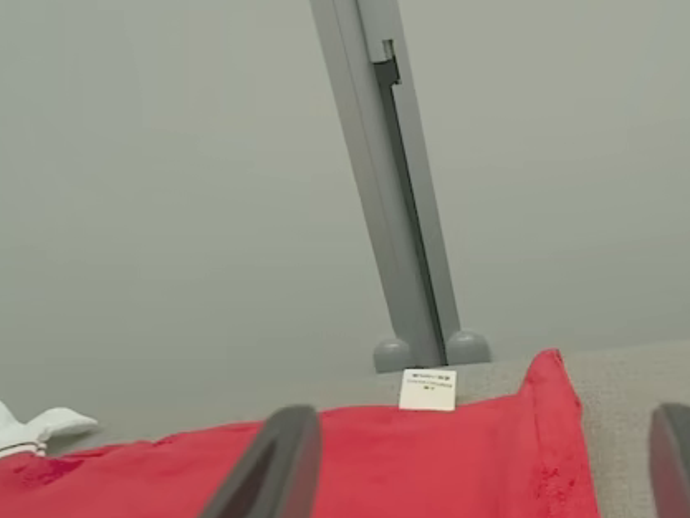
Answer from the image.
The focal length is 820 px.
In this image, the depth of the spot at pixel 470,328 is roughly 745 mm.
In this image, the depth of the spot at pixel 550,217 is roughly 689 mm.
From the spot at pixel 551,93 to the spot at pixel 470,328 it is 221 mm.
